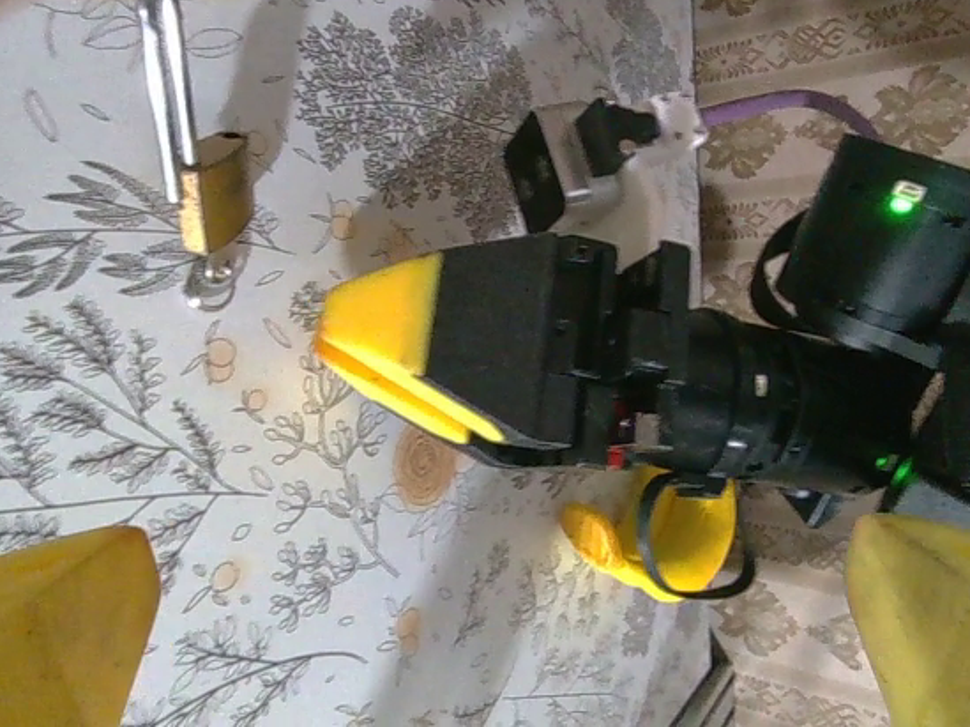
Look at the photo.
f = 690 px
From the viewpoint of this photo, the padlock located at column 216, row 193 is 18.9 centimetres away.
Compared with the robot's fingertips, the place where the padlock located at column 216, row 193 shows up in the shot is higher.
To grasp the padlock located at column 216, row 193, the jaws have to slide left.
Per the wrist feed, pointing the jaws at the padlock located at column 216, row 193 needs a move up.
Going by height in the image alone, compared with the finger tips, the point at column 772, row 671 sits lower.
